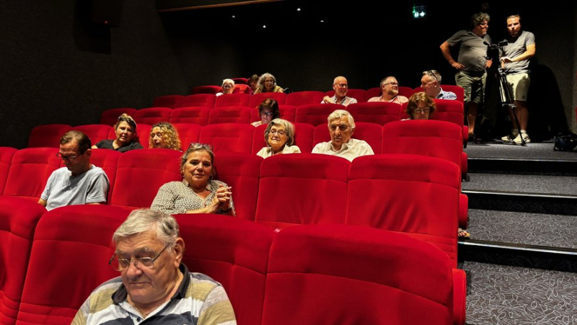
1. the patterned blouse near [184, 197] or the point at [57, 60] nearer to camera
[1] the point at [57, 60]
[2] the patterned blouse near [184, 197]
[2]
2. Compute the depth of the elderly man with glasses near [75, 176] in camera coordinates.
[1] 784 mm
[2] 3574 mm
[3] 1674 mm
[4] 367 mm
[2]
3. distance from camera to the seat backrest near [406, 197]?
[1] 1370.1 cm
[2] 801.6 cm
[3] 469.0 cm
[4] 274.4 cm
[4]
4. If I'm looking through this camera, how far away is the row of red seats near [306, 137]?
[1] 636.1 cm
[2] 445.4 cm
[2]
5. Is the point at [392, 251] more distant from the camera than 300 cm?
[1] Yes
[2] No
[2]
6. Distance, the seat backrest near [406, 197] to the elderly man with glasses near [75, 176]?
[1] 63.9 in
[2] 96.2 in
[2]
